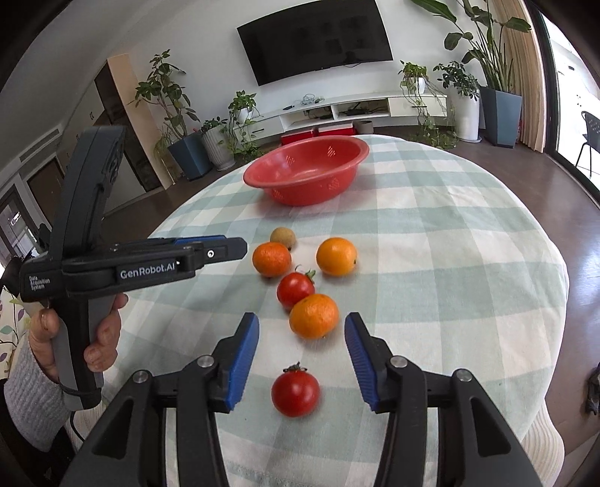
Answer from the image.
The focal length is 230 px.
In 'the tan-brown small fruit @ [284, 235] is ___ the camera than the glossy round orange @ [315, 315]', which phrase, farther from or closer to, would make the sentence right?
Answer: farther from
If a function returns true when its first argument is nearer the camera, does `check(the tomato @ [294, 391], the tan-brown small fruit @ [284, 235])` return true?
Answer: yes
